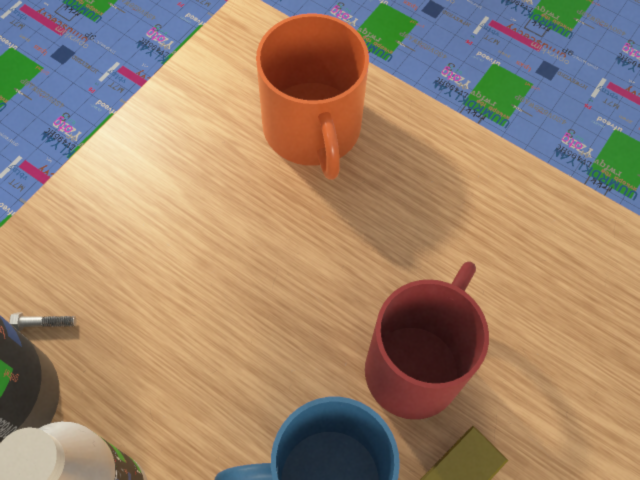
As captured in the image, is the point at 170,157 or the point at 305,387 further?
the point at 170,157

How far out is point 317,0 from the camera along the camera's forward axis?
1605mm

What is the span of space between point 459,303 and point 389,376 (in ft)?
0.220

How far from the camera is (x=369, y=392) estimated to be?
0.528m

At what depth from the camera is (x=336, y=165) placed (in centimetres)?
54.3

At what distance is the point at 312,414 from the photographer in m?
0.446

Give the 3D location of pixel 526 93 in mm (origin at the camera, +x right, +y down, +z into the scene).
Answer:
(428, -303, 1509)

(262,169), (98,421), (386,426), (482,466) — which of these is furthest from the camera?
(262,169)

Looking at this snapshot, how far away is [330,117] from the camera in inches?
21.19

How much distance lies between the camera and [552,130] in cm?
147.1

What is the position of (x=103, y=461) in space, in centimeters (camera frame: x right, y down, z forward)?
(-11.7, 11.9, 39.3)

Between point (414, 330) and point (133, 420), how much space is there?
0.214 meters

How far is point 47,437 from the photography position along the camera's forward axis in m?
0.353

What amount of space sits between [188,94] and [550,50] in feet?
3.734

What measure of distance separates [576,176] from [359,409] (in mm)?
1130

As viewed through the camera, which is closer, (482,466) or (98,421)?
(482,466)

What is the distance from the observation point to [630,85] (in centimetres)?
152.2
